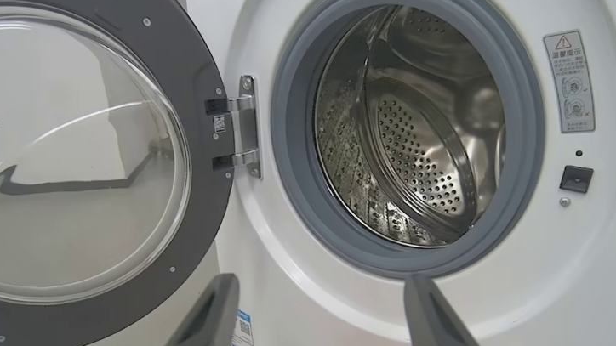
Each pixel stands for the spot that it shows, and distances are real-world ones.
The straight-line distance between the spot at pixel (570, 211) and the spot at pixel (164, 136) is 0.426 m.
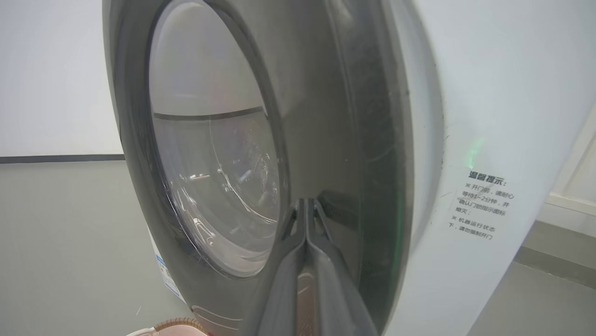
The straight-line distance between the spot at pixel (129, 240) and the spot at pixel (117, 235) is 0.055 m.
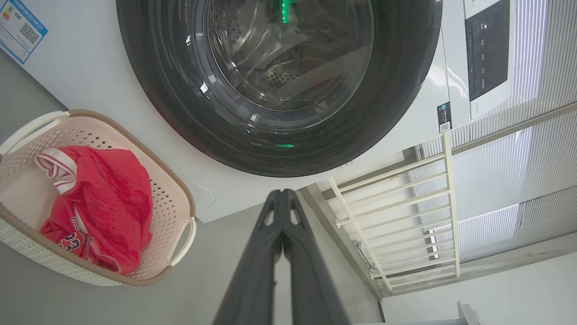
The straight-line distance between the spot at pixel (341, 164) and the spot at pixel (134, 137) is 0.416 m.
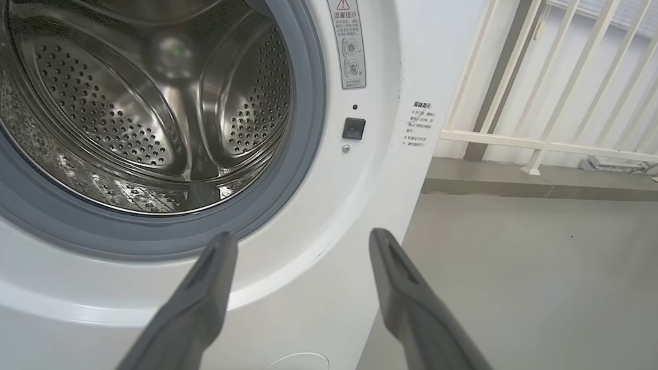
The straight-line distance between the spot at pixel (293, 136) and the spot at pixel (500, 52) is 1.534 m.
